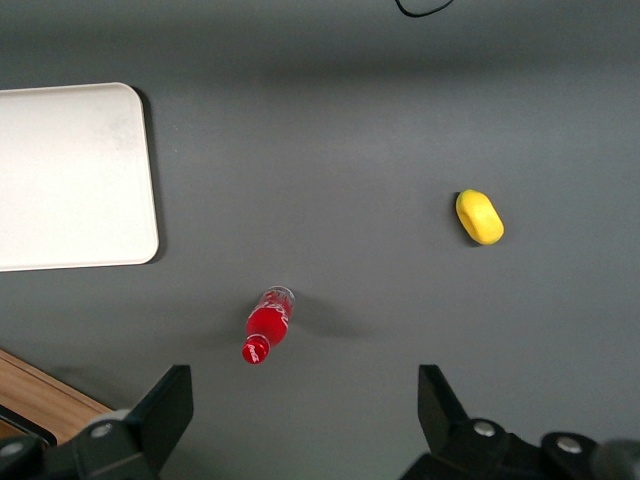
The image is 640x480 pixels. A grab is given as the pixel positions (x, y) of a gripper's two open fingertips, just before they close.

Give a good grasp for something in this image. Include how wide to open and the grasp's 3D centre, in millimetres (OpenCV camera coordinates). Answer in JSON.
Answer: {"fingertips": [[476, 186], [477, 247]], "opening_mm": 90, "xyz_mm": [224, -35, 565]}

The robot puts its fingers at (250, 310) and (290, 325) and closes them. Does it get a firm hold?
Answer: No

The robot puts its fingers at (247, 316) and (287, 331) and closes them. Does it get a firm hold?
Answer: No

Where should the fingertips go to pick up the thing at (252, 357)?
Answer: [[240, 333], [279, 350]]

